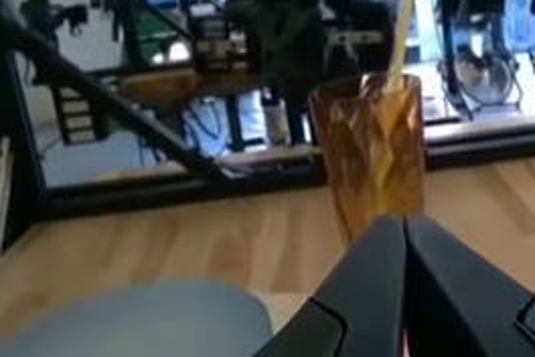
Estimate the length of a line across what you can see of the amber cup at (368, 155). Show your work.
Physical size ≈ 7.5 cm
Endpoints: (326, 166), (423, 142)
Apparent size = √((423 − 326)² + (166 − 142)²) = 100 px
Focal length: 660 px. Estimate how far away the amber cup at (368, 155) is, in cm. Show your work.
Distance = focal length × physical size / apparent size = 660 × 7.5 / 100 = 49.5 cm
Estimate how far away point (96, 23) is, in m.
2.254
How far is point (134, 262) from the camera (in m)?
0.627
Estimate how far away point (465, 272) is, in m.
0.082
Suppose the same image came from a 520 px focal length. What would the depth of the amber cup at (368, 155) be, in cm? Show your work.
Distance = focal length × physical size / apparent size = 520 × 7.5 / 100 = 39.0 cm
